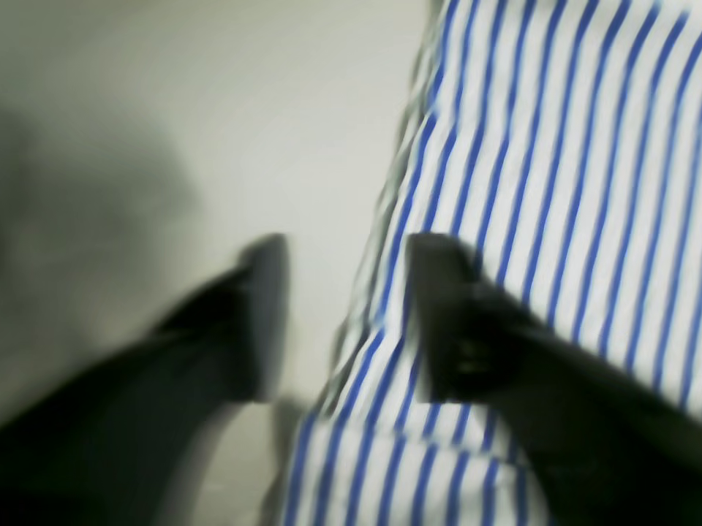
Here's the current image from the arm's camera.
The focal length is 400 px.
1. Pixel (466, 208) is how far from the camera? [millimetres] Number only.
238
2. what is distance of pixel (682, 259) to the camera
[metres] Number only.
0.246
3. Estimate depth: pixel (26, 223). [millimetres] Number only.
210
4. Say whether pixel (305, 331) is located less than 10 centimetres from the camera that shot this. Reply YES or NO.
NO.
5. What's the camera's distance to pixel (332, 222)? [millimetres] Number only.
229
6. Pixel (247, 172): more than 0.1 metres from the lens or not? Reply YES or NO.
YES.
